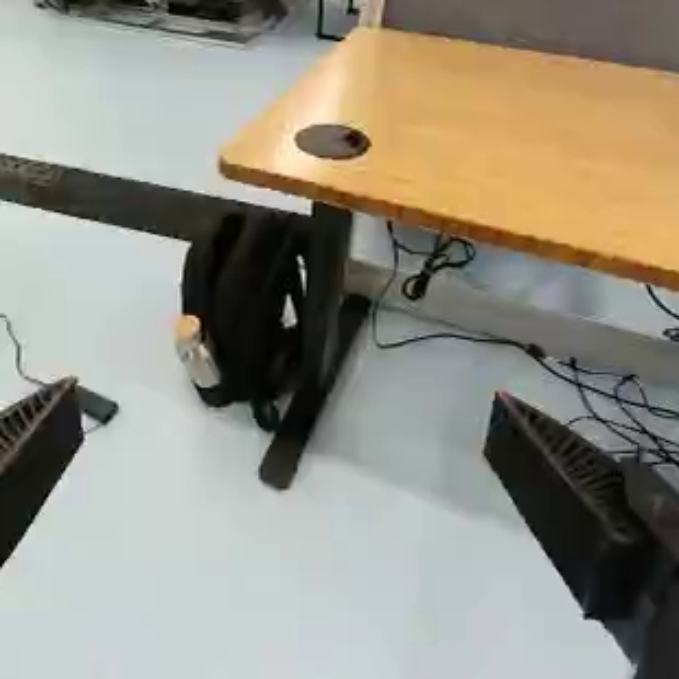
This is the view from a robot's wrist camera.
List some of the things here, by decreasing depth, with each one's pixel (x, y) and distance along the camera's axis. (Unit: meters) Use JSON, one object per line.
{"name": "black power adapter", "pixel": [97, 408], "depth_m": 1.181}
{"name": "black backpack", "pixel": [244, 281], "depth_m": 1.037}

